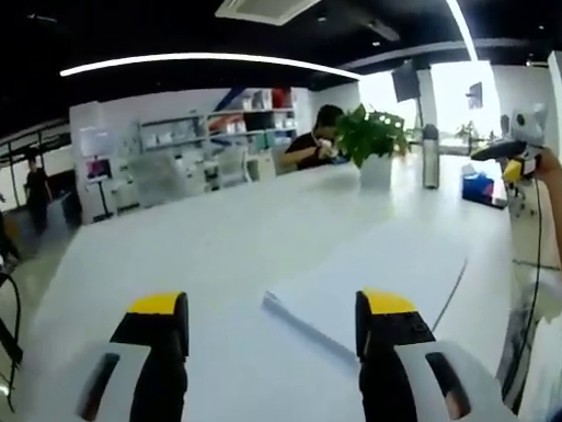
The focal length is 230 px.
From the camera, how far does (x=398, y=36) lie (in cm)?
328.4

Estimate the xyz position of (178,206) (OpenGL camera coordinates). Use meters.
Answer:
(-0.462, 0.016, -0.974)

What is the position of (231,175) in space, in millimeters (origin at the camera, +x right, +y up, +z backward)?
(-667, 474, -3077)

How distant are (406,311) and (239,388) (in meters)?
0.190

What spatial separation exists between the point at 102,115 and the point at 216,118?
2711mm

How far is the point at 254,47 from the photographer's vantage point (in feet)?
11.738

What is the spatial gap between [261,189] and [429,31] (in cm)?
487.7

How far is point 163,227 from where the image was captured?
2.274ft

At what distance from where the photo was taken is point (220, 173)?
3.018 metres

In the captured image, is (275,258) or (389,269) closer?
(389,269)

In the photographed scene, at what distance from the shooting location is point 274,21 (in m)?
2.184

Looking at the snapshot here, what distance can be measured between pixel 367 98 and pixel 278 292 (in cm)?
636.8

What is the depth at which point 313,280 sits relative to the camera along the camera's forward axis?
1.109 feet

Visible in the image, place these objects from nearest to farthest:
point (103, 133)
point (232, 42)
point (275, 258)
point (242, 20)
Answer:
point (275, 258) → point (103, 133) → point (242, 20) → point (232, 42)

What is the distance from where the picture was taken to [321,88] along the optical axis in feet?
20.488

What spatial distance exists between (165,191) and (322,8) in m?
3.308

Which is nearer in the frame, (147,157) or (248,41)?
(147,157)

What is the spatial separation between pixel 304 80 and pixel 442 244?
6.801 meters

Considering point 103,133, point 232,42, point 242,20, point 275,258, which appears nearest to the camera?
point 275,258

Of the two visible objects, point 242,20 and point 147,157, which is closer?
point 147,157

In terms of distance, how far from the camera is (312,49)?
158.66 inches

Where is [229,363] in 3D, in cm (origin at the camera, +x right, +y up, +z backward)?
(-5.4, -17.0, -21.2)

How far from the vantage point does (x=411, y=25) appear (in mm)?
2730
